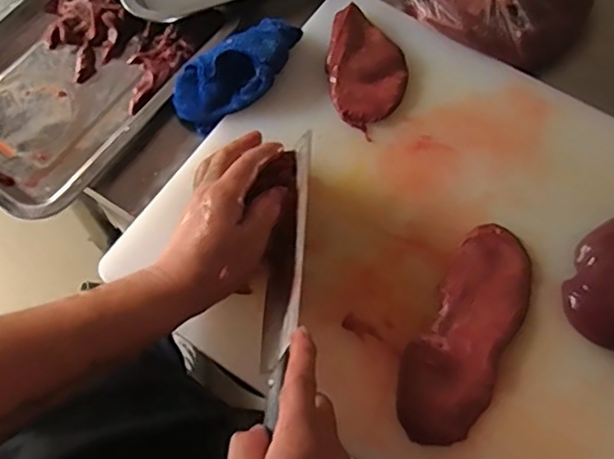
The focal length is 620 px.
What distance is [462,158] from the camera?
583 millimetres

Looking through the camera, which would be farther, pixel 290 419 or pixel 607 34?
pixel 607 34

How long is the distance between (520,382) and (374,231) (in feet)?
0.56

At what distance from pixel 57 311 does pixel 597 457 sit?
40.4 cm

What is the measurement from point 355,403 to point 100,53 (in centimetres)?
42.6

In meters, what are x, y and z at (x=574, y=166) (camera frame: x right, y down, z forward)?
(0.252, -0.059, 0.578)

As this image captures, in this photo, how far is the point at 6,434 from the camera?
390 millimetres

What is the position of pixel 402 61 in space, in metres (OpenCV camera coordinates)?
(0.096, -0.168, 0.611)

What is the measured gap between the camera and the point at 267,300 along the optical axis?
0.52 metres

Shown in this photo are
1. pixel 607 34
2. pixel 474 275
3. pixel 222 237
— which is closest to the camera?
pixel 222 237

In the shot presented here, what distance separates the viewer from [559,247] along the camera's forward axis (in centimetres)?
54.4

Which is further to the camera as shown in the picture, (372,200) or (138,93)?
(138,93)

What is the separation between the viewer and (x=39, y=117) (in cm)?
61.0

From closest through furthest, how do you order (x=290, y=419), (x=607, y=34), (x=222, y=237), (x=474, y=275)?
(x=290, y=419), (x=222, y=237), (x=474, y=275), (x=607, y=34)

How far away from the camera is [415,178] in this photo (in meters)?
0.57

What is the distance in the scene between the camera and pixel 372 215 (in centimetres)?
55.1

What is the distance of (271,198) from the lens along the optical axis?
0.50 metres

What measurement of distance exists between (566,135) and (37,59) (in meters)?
0.53

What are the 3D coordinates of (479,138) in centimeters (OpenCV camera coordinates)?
(16.6, -8.8, 59.2)

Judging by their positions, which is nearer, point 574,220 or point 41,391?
point 41,391

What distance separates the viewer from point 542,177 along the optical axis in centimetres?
57.7

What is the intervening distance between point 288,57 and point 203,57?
84 millimetres

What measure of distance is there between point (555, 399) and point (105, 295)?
349 mm
